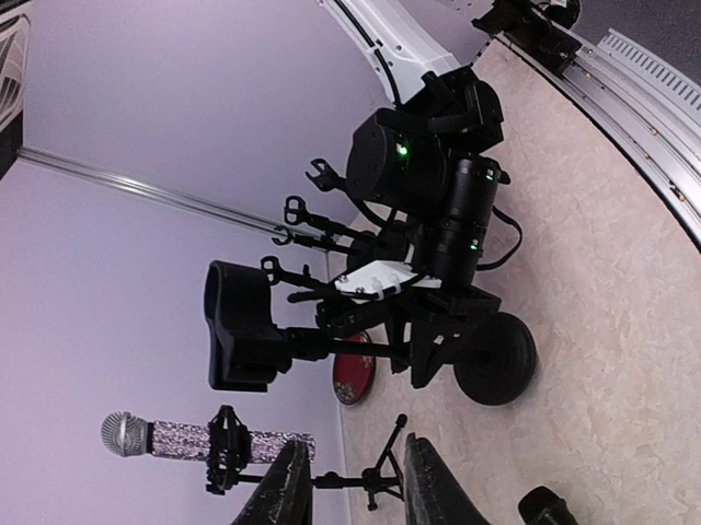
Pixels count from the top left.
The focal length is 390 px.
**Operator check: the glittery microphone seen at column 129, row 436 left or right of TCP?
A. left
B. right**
A

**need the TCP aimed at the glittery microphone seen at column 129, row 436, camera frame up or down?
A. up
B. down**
B

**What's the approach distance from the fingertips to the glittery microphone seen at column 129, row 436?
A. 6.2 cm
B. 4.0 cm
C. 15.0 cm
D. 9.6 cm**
C

